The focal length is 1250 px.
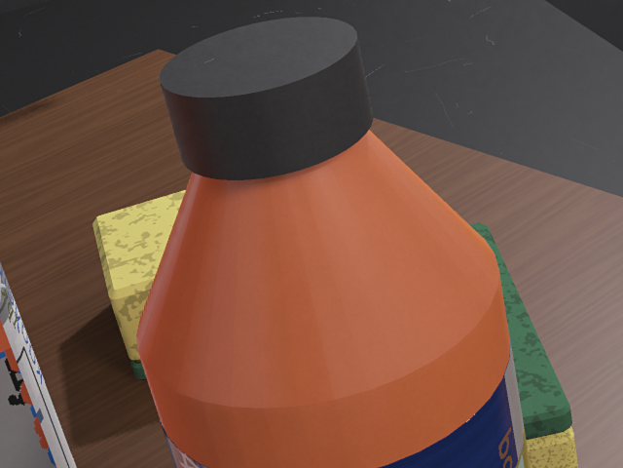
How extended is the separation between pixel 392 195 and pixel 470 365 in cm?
2.8

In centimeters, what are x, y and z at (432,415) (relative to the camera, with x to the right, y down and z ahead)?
(1.8, 2.7, 18.5)

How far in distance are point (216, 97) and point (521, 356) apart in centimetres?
13.1

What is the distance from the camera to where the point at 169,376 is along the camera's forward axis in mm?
189

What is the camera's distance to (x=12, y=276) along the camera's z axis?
44.9cm

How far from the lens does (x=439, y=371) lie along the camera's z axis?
183mm

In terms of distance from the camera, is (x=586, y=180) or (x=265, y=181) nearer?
(x=265, y=181)

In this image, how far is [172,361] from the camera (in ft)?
0.620

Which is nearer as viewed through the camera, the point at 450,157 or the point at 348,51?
the point at 348,51

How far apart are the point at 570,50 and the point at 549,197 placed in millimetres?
135

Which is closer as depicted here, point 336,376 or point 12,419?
point 336,376

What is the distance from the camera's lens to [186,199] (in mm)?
192

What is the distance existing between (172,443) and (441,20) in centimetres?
42.8

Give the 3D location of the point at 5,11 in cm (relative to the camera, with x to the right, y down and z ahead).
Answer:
(-19.2, -13.9, 78.3)

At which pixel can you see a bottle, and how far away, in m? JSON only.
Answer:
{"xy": [316, 277], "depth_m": 0.179}

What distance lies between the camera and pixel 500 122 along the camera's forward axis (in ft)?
1.586

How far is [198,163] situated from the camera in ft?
0.597

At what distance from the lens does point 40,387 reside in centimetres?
29.8
